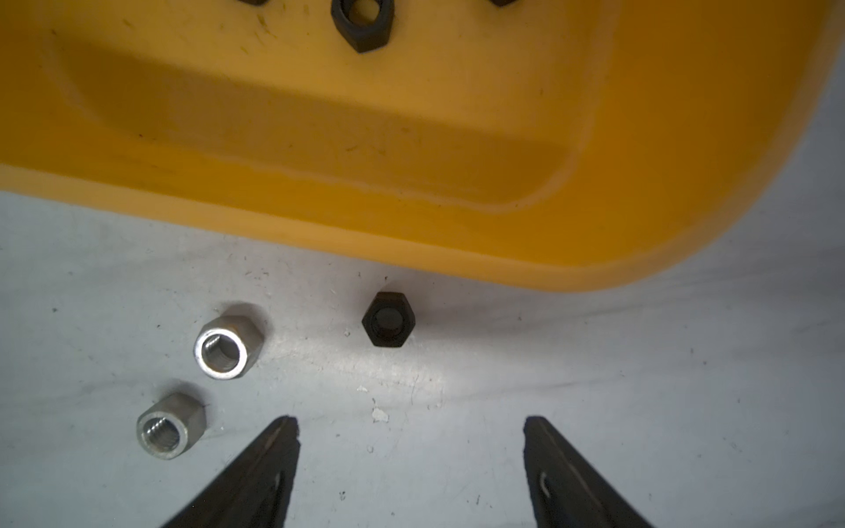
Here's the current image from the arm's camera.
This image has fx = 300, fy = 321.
> Would 'it's to the left of the small black hexagonal metal nut at column 388, row 321' be a correct hint for locating the silver nut at column 171, row 424 in this photo?
yes
> Suppose someone pokes the silver nut at column 171, row 424 so it slides left in the picture; does it go toward the centre or away from the centre of the frame?
away from the centre
